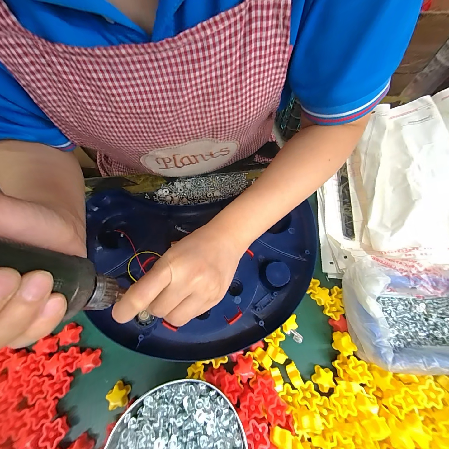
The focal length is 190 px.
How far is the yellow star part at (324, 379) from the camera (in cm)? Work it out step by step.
Endpoints: (322, 368), (322, 392)
Actual size: about 3.1 cm
Size in pixels = 392 - 368 = 24 px
Distance = focal length * actual size / size in pixels = 190 * 3.1 / 24 = 24.5 cm
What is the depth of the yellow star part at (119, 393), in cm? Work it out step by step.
Endpoints: (119, 380), (119, 408)
Actual size: about 3.4 cm
Size in pixels = 408 - 380 = 28 px
Distance = focal length * actual size / size in pixels = 190 * 3.4 / 28 = 23.1 cm
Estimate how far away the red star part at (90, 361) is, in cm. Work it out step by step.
Endpoints: (88, 348), (88, 372)
Actual size: about 3.1 cm
Size in pixels = 372 - 348 = 24 px
Distance = focal length * actual size / size in pixels = 190 * 3.1 / 24 = 24.5 cm
